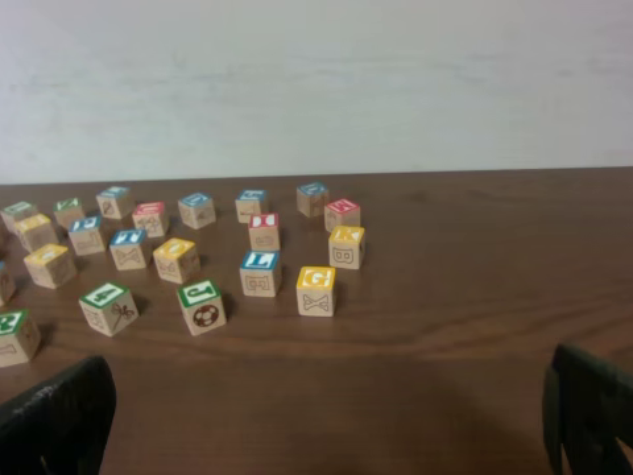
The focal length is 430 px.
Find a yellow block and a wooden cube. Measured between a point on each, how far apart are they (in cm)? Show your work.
Yellow block: at (317, 277), depth ≈ 35.6 cm
Wooden cube: at (5, 342), depth ≈ 31.9 cm
Offset across the image ≈ 23.9 cm
Depth offset = 35.6 - 31.9 = 3.7 cm
Total distance = √(offset across the image² + depth offset²) = √(23.9² + 3.7²) = 24.2 cm
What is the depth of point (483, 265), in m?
0.411
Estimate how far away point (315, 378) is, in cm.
30.5
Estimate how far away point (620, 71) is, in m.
0.536
